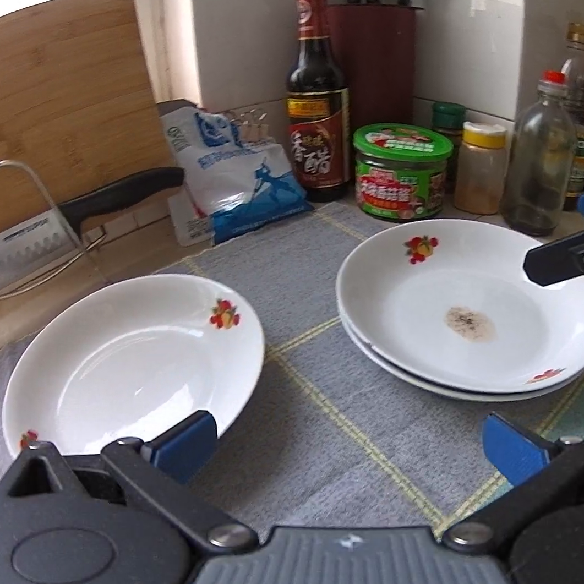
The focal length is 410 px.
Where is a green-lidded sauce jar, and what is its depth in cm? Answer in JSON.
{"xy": [403, 171], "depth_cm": 37.8}
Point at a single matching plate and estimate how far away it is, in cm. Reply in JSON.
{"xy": [135, 361], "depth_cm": 25.4}
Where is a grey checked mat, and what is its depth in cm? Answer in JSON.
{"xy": [333, 388], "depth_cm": 24.5}
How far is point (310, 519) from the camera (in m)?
0.181
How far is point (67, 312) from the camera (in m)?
0.252
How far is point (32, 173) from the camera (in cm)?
24.6
